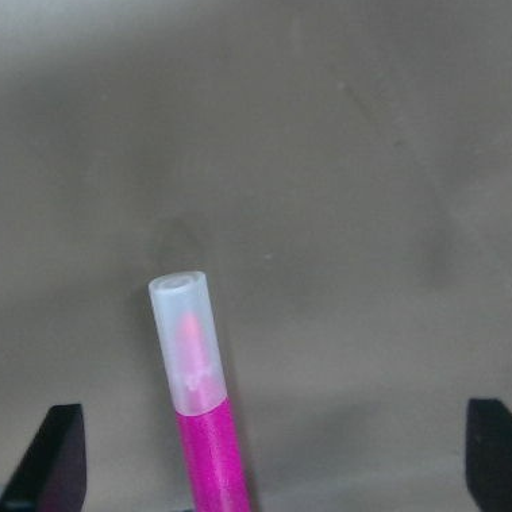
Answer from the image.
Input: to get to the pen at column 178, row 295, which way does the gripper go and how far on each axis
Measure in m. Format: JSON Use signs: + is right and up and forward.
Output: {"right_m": -0.024, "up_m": 0.029, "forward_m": 0.008}
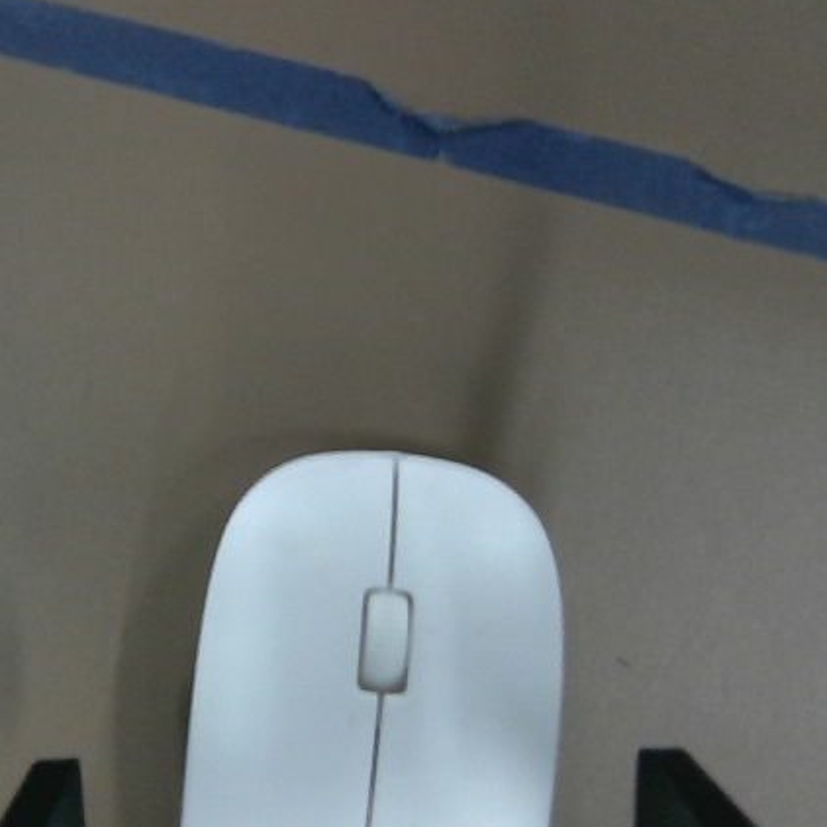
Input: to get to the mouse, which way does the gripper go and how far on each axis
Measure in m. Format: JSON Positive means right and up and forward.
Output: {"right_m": 0.003, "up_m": 0.019, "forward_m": -0.011}
